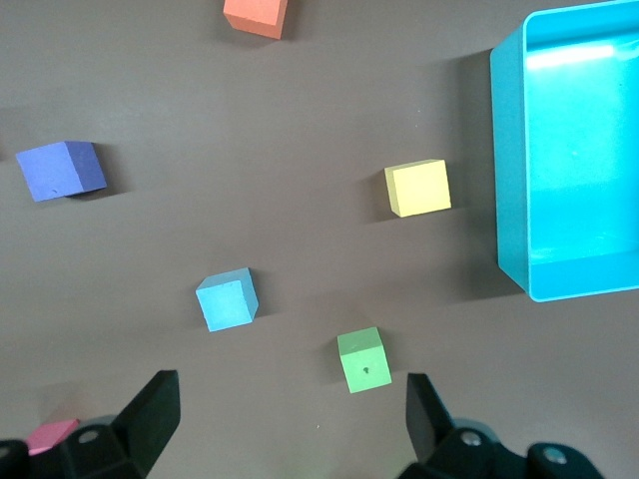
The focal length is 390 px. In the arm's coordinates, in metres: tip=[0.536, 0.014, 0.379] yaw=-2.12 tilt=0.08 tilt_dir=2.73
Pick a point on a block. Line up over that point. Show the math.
Block: at (63, 169)
Going straight down, the gripper lands at: (308, 229)
Gap right in the picture ~ -0.291 m
Gap up in the picture ~ 0.089 m
Picture right, in the arm's axes = (cos(yaw), sin(yaw)) = (cos(-2.12), sin(-2.12)) = (-0.522, -0.853)
Picture up, in the arm's axes = (-sin(yaw), cos(yaw)) = (0.853, -0.522)
Move = gap right * picture right + gap up * picture up = -0.291 * (-0.522, -0.853) + 0.089 * (0.853, -0.522) = (0.228, 0.202) m
Goal = tip + move = (0.536, 0.014) + (0.228, 0.202) = (0.764, 0.216) m
Length of the move = sqrt(0.228**2 + 0.202**2) = 0.305 m
Lined up before moving (within 0.02 m)? 0.305 >= 0.02, so no
